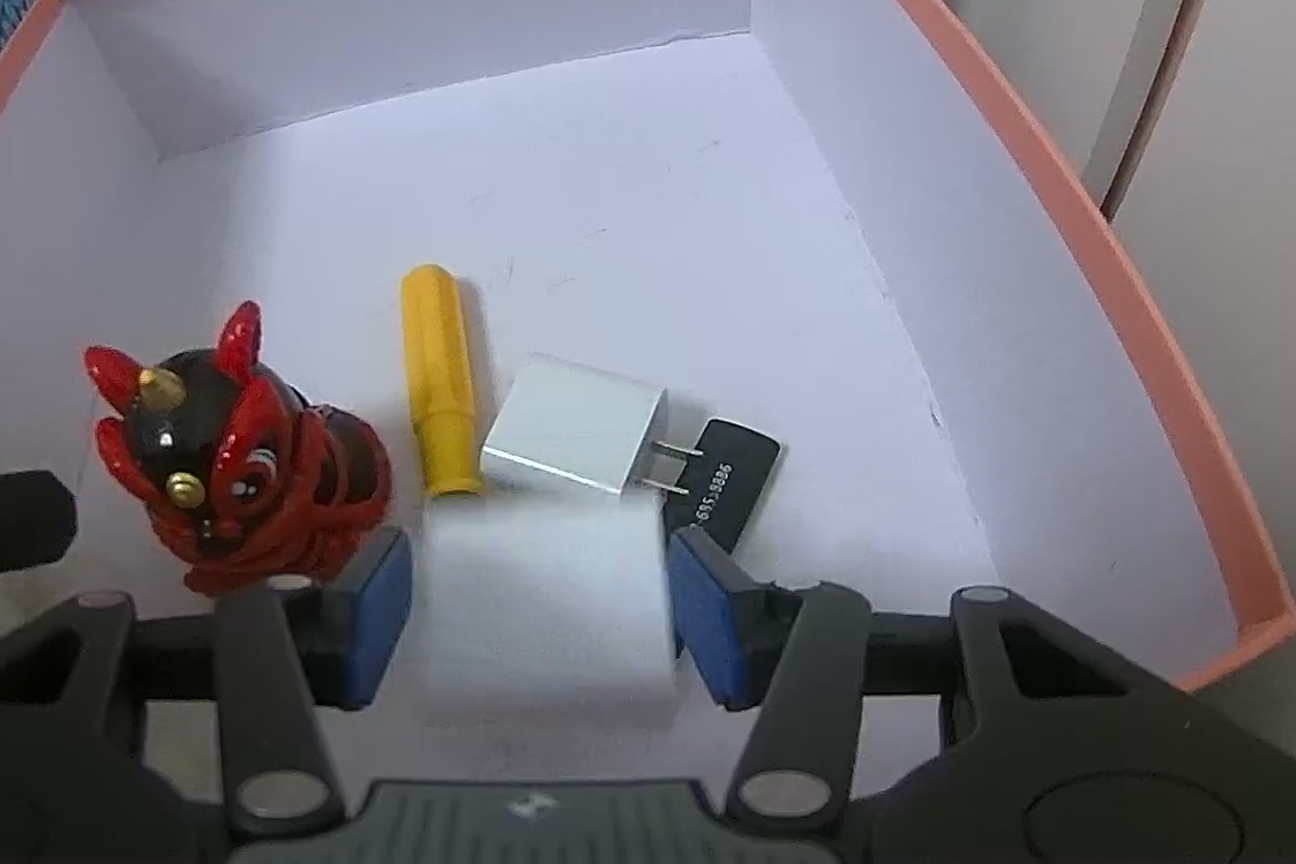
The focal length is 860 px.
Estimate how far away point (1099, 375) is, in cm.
14.6
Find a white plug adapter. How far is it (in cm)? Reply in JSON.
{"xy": [576, 425], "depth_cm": 23.3}
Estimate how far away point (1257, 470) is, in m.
0.22
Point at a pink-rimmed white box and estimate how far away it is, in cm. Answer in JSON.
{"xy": [1032, 142], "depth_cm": 15.7}
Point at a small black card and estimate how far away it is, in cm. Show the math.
Location: (725, 478)
Endpoints: (683, 467), (756, 504)
Size in the image = sqrt((756 - 683)^2 + (504 - 467)^2) = 82 px
True size ≈ 2.3 cm
Depth = focal length * true size / size in the image = 860 * 2.3 / 82 = 24.1 cm
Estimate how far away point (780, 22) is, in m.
0.32
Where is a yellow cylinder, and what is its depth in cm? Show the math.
Location: (441, 381)
Endpoints: (404, 386), (474, 376)
Size in the image = sqrt((474 - 404)^2 + (386 - 376)^2) = 71 px
True size ≈ 2.2 cm
Depth = focal length * true size / size in the image = 860 * 2.2 / 71 = 26.6 cm
